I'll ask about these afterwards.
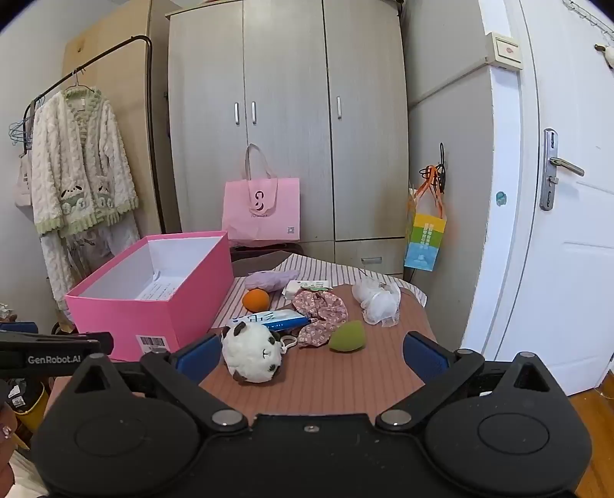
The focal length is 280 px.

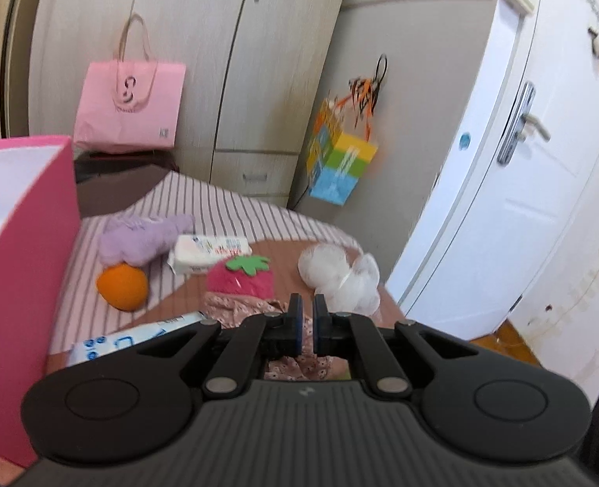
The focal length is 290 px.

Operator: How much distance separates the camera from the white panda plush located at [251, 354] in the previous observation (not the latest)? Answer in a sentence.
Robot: The distance from the camera to the white panda plush located at [251, 354] in the previous observation (not the latest) is 12.4 in.
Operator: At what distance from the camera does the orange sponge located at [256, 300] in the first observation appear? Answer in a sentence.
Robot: The orange sponge located at [256, 300] in the first observation has a depth from the camera of 19.0 in.
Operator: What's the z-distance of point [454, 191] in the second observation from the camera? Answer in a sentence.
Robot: Seen from the camera, point [454, 191] in the second observation lies at a depth of 22.7 in.
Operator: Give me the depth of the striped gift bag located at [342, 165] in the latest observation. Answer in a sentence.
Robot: The range from the camera to the striped gift bag located at [342, 165] in the latest observation is 27.8 in.
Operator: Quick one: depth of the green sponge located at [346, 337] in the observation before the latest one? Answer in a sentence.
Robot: The distance from the camera to the green sponge located at [346, 337] in the observation before the latest one is 15.1 in.
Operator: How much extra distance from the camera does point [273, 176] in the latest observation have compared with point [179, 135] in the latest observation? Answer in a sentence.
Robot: Compared with point [179, 135] in the latest observation, point [273, 176] in the latest observation is farther from the lens by 10.6 in.
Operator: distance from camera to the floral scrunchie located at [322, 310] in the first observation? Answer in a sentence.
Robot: The depth of the floral scrunchie located at [322, 310] in the first observation is 16.6 in.
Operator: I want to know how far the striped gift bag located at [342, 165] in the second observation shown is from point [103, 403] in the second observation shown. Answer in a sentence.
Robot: The Euclidean distance from the striped gift bag located at [342, 165] in the second observation shown to point [103, 403] in the second observation shown measures 28.1 in.
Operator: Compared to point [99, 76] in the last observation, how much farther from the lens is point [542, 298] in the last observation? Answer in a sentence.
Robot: Seen from the camera, point [542, 298] in the last observation lies further off than point [99, 76] in the last observation by about 17.1 in.
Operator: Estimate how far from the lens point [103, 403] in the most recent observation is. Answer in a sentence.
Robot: Point [103, 403] in the most recent observation has a depth from the camera of 1.8 in.
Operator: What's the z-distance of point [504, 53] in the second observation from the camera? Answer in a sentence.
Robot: Judging by eye, point [504, 53] in the second observation is 15.3 in from the camera.
